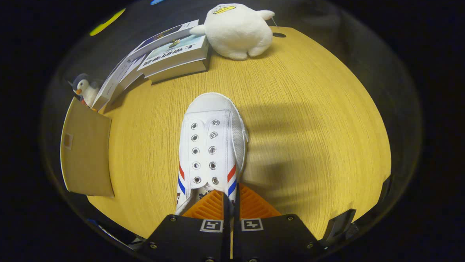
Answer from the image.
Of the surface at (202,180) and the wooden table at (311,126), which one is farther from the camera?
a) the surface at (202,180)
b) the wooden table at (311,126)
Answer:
b
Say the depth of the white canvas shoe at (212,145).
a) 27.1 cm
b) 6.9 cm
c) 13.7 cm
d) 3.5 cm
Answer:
c
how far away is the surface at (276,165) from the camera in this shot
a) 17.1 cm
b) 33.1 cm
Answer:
a
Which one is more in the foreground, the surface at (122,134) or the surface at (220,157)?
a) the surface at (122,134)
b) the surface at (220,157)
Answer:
b
